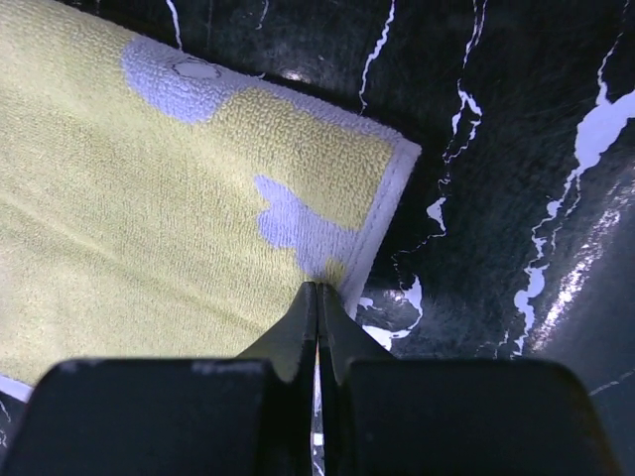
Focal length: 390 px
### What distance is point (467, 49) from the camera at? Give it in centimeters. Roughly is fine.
11 cm

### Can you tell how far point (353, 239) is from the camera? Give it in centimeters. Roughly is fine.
13 cm

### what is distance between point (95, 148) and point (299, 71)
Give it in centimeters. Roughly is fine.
9 cm

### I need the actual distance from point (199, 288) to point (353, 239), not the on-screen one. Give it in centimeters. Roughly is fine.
8 cm

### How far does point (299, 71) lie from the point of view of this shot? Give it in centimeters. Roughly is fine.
13 cm

